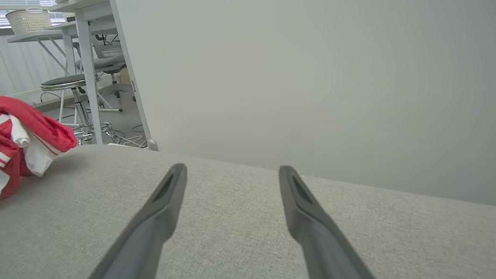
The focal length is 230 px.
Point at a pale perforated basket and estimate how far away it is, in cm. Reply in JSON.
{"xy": [28, 21], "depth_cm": 162.8}
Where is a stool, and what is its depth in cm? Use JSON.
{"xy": [68, 82], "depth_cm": 121.8}
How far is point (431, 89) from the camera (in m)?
0.374
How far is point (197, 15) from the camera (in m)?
0.535
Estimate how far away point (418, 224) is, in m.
0.233
